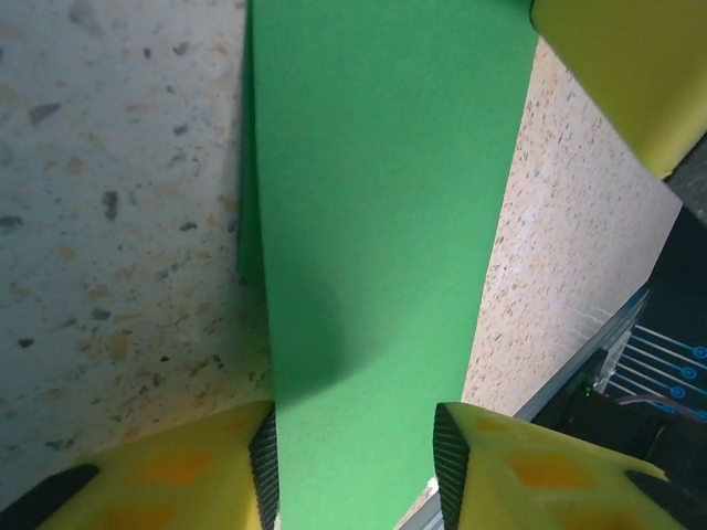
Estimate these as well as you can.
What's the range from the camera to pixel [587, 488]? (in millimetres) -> 59
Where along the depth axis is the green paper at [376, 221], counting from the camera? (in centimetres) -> 10.4
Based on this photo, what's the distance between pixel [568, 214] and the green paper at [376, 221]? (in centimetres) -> 15.5
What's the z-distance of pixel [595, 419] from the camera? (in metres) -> 0.401
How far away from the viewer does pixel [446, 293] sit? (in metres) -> 0.140
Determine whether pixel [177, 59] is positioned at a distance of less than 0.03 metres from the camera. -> No.
